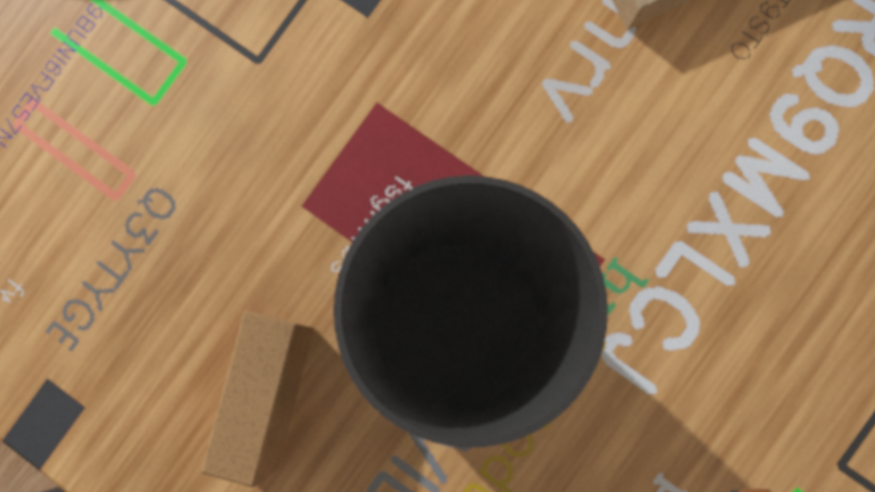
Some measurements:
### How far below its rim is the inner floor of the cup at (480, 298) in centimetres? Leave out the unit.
10.3

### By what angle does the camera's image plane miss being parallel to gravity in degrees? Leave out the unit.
81

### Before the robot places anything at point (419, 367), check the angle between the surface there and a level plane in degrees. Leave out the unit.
0

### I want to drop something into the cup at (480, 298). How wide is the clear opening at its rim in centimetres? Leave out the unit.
6.9

